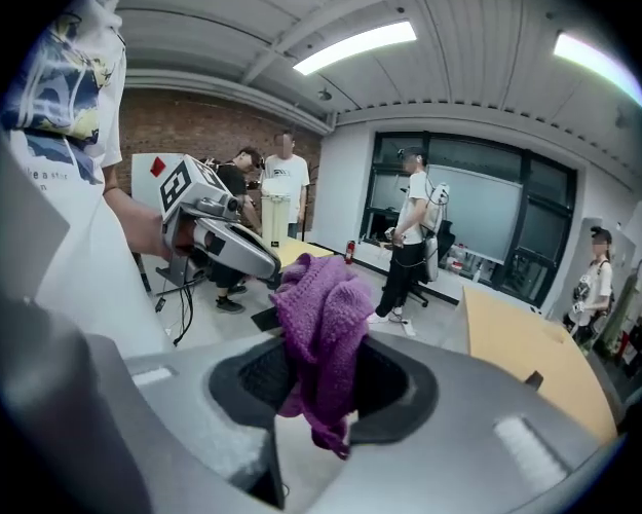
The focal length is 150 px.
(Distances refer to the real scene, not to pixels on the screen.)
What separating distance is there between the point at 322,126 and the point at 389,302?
2877 millimetres

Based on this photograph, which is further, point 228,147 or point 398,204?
point 398,204

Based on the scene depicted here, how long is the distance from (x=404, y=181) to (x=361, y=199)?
0.80 meters

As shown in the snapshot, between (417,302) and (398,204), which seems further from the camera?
(398,204)

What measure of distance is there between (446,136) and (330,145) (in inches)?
81.46

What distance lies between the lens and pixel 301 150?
2.52m

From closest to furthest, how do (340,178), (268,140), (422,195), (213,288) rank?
(422,195), (213,288), (268,140), (340,178)

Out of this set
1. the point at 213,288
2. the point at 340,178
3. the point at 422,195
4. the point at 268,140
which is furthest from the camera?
the point at 340,178

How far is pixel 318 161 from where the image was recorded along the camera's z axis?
2.90 m

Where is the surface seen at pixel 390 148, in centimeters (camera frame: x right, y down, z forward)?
(124.9, -195.0, 229.6)

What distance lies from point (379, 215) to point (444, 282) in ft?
5.07

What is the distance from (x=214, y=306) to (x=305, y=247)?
3.645 feet

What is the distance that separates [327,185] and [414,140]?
1799 mm

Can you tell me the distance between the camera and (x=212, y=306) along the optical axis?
1337mm

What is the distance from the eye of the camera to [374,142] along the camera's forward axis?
229.4 centimetres

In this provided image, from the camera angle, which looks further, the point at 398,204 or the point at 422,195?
the point at 398,204

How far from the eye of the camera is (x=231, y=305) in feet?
4.43

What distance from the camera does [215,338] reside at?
1.04 metres

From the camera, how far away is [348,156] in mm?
2470

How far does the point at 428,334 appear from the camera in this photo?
1.30 meters

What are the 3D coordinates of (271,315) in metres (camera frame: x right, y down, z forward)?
(-0.456, 0.537, 1.354)

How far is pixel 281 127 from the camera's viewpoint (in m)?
2.11

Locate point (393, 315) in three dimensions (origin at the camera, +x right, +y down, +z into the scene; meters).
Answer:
(0.776, 0.624, 1.511)
